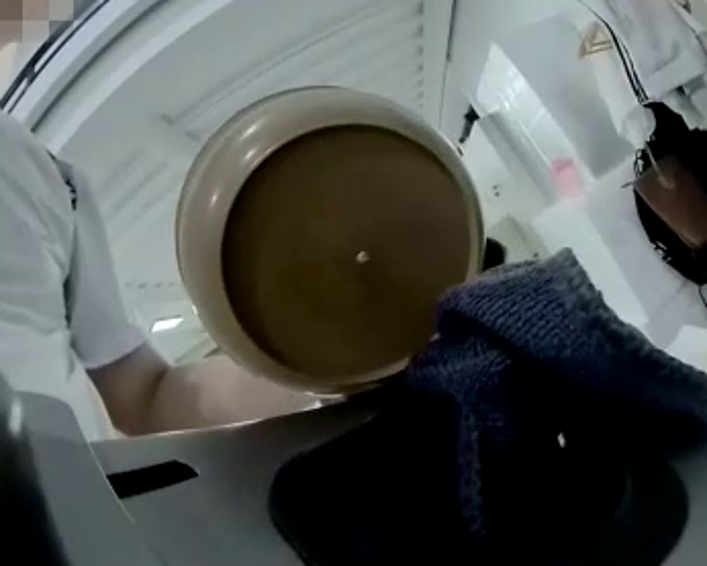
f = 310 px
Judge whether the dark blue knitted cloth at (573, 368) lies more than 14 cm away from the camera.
no
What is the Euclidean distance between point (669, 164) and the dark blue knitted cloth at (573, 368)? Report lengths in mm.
Close to 896 mm.
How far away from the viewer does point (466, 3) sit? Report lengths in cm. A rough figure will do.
127 cm or so.
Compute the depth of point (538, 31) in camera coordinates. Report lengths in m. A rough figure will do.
Maybe 0.76 m.
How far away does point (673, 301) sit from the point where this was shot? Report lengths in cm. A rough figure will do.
Somewhere near 66 cm.
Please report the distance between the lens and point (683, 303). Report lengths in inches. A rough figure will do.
Somewhere near 26 in.
